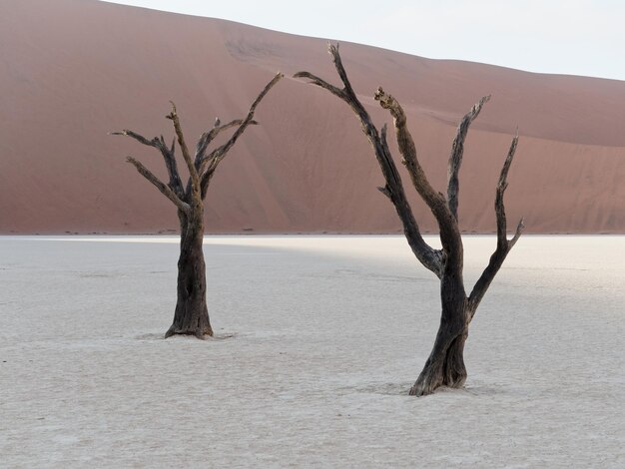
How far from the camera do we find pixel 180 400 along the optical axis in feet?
44.6

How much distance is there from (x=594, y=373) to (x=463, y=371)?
1.76m

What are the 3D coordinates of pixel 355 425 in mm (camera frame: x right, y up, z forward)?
(250, -1103, 11974)

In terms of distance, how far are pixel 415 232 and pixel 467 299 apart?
2.01 ft

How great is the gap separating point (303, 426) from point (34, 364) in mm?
5292

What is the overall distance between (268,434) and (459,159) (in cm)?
353

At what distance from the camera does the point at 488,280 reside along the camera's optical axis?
14.6m

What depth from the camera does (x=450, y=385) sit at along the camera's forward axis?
14.4m

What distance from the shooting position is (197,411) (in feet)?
42.1

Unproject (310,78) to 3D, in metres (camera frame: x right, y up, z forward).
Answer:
(-0.02, 1.00, 13.25)

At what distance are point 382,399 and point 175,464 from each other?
371 centimetres

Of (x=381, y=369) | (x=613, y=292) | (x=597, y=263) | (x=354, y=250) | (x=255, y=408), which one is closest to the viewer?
(x=255, y=408)

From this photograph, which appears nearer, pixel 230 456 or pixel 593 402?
pixel 230 456

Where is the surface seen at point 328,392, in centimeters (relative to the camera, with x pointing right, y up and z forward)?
(11, -108, 1422)

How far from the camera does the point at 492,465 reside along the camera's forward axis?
1002 cm

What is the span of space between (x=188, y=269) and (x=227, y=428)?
9.66 m

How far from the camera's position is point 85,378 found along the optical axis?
15.4 metres

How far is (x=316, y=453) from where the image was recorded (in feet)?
34.6

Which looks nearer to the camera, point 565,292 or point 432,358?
point 432,358

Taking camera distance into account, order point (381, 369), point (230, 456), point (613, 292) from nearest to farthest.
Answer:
point (230, 456) → point (381, 369) → point (613, 292)

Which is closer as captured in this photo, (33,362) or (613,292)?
(33,362)

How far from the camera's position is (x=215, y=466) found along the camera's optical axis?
10.0m

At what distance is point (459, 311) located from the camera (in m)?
14.3
